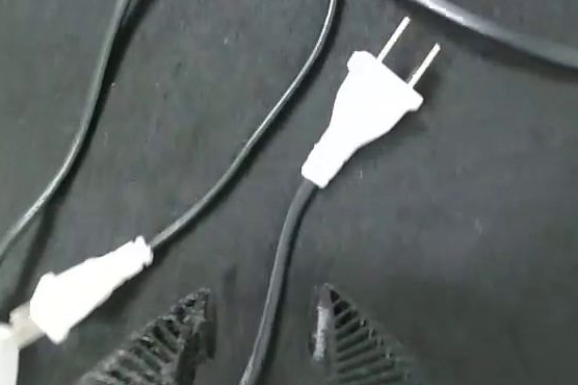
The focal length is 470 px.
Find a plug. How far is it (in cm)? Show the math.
Location: (372, 99)
Endpoints: (345, 79), (388, 131)
Size in pixels = sqrt((388 - 345)**2 + (131 - 79)**2) = 67 px
True size ~ 2.1 cm
Distance from the camera = focal length * true size / size in pixels = 470 * 2.1 / 67 = 14.7 cm
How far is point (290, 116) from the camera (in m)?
0.155
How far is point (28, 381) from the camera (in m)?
0.167
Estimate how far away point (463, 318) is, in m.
0.144
